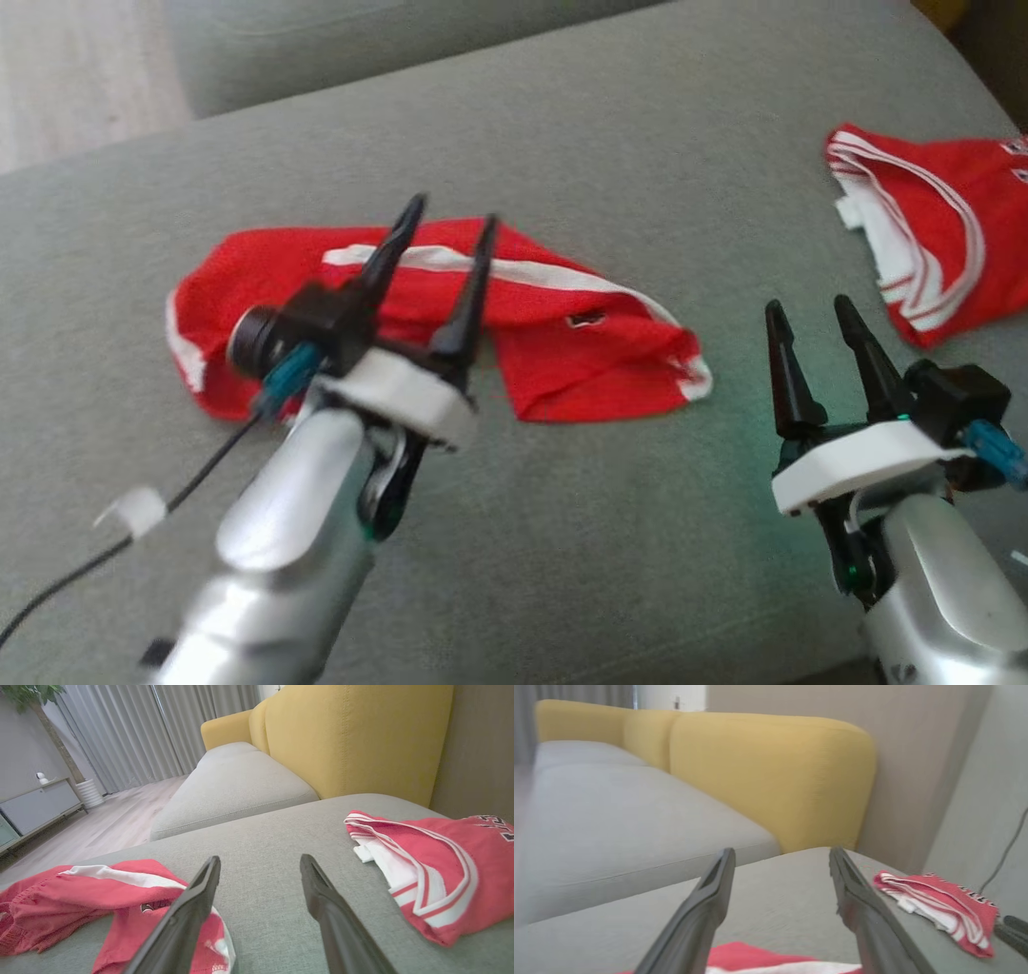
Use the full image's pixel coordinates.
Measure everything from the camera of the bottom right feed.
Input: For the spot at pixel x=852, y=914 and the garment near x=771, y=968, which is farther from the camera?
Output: garment near x=771, y=968
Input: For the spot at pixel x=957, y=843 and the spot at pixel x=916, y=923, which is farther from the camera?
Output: spot at pixel x=957, y=843
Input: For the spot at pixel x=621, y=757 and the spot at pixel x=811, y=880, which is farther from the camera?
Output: spot at pixel x=621, y=757
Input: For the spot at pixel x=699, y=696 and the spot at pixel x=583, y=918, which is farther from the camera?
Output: spot at pixel x=699, y=696
